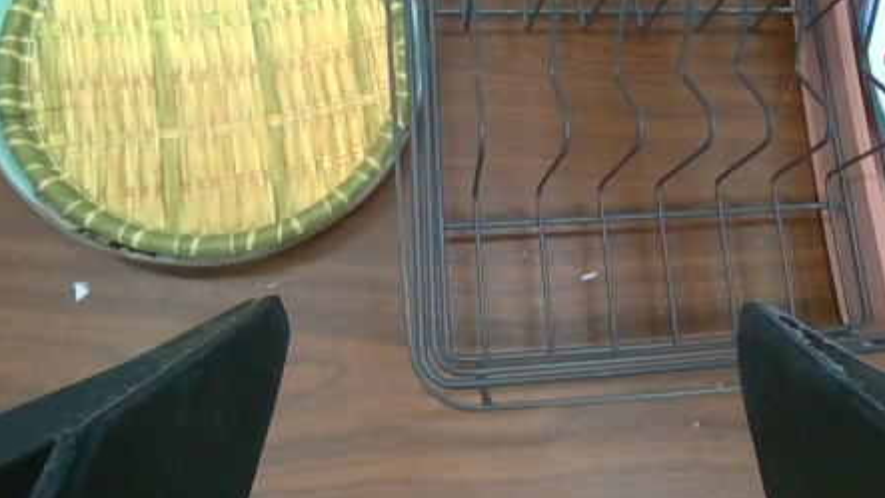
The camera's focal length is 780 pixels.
If the yellow textured plate at (200, 81) were pushed sideways toward the image's middle, would it go left or right? Answer: Right
Drag the yellow textured plate at (200, 81) horizontally toward the nearest side edge of the frame. Which of its sides is at the front, left or right? Answer: Left
